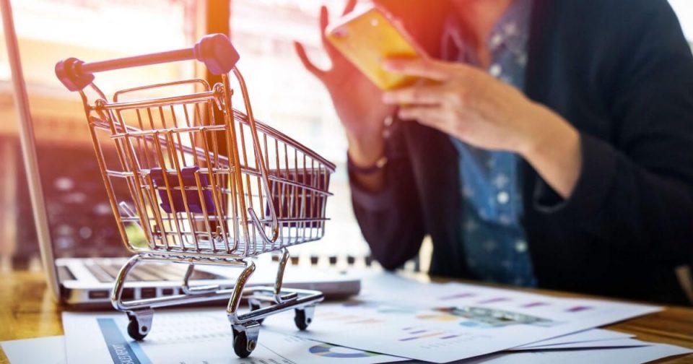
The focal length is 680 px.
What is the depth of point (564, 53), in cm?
60.0
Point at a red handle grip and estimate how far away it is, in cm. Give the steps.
Location: (200, 52)
Opposite edges: (55, 74), (237, 52)
Span in pixels = sqrt((237 - 55)^2 + (74 - 52)^2) = 183 px
Physical span ≈ 8.1 cm
Distance = focal length * physical span / span in pixels = 680 * 8.1 / 183 = 30.1 cm
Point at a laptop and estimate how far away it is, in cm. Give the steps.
Location: (142, 278)
Opposite edges: (32, 209), (356, 292)
Span in pixels = sqrt((356 - 32)^2 + (292 - 209)^2) = 334 px
Physical span ≈ 20.9 cm
Distance = focal length * physical span / span in pixels = 680 * 20.9 / 334 = 42.6 cm
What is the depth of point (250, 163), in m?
0.314
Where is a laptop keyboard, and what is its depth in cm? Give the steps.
Location: (146, 273)
Opposite edges: (84, 266), (220, 276)
Span in pixels = sqrt((220 - 84)^2 + (276 - 266)^2) = 136 px
Physical span ≈ 9.4 cm
Distance = focal length * physical span / span in pixels = 680 * 9.4 / 136 = 47.0 cm
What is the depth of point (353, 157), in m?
0.673
